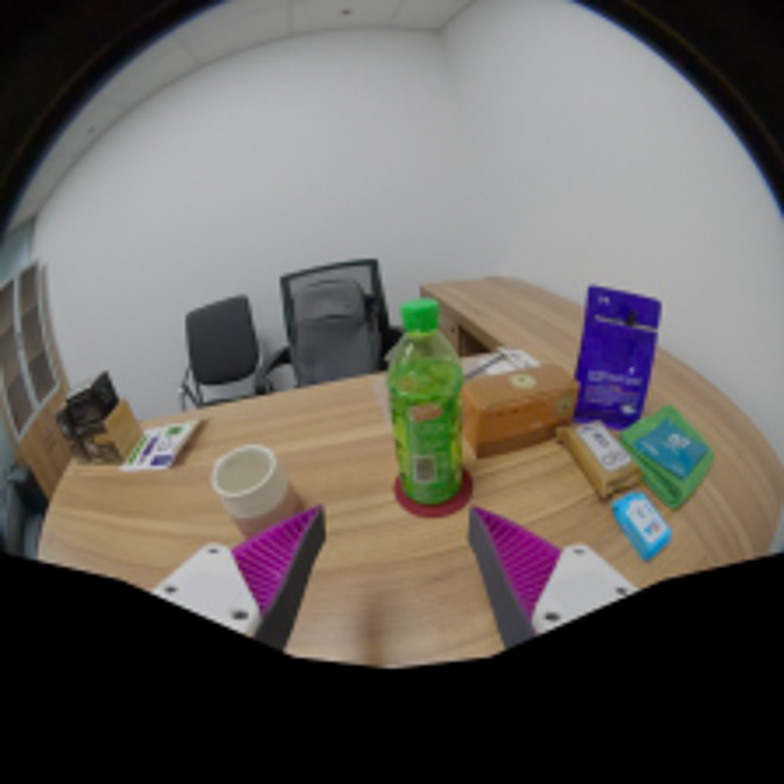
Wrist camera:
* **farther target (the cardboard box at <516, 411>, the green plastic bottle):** the cardboard box
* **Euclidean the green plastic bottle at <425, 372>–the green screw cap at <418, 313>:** 45 millimetres
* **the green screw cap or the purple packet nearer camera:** the green screw cap
